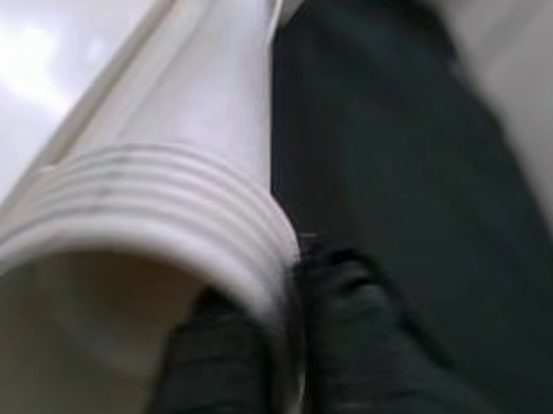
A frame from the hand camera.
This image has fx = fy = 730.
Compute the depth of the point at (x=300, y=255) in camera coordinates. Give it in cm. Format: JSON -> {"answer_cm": 9.3}
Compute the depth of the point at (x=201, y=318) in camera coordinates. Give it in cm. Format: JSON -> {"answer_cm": 8.1}
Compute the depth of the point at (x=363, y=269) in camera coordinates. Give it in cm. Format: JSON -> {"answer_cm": 8.7}
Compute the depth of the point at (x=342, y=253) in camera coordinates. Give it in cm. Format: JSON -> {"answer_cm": 9.1}
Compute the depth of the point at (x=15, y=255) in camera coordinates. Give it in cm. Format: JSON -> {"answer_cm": 8.2}
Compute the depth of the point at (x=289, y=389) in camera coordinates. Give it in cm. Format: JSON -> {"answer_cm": 8.6}
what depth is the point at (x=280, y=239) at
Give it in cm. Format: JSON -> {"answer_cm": 9.9}
